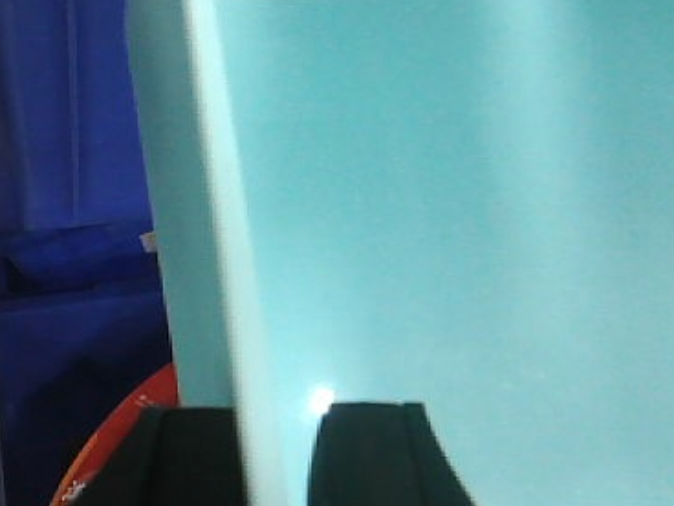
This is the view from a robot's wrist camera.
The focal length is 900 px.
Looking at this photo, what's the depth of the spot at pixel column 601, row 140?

About 0.244 m from the camera.

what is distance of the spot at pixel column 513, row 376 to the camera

About 0.222 m from the camera.

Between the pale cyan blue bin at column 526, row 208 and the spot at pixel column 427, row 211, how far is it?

Approximately 0.026 m.

